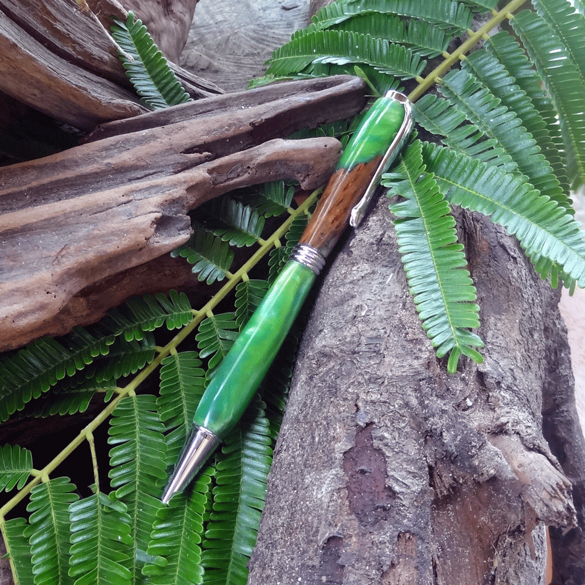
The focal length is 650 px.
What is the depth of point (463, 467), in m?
0.15
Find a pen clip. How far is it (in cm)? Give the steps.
Pixel: (386, 158)
Opposite edges: (355, 226), (409, 101)
Span in the image = sqrt((409 - 355)^2 + (226 - 101)^2) = 136 px
Actual span ≈ 4.1 cm
Distance = focal length * actual span / span in the image = 650 * 4.1 / 136 = 19.6 cm
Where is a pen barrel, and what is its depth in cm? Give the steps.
Pixel: (254, 351)
Opposite edges: (207, 429), (303, 265)
Span in the image = sqrt((303 - 207)^2 + (429 - 265)^2) = 190 px
Actual span ≈ 5.2 cm
Distance = focal length * actual span / span in the image = 650 * 5.2 / 190 = 17.8 cm
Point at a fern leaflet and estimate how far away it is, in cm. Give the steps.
Pixel: (435, 260)
Opposite edges: (405, 153), (454, 371)
Span in the image = sqrt((454 - 405)^2 + (371 - 153)^2) = 223 px
Actual span ≈ 5.9 cm
Distance = focal length * actual span / span in the image = 650 * 5.9 / 223 = 17.2 cm
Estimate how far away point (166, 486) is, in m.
0.17
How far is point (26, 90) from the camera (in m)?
0.18
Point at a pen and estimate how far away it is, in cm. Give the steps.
Pixel: (295, 283)
Opposite edges: (165, 500), (402, 94)
Span in the image = sqrt((402 - 165)^2 + (500 - 94)^2) = 470 px
Actual span ≈ 13.4 cm
Distance = focal length * actual span / span in the image = 650 * 13.4 / 470 = 18.5 cm
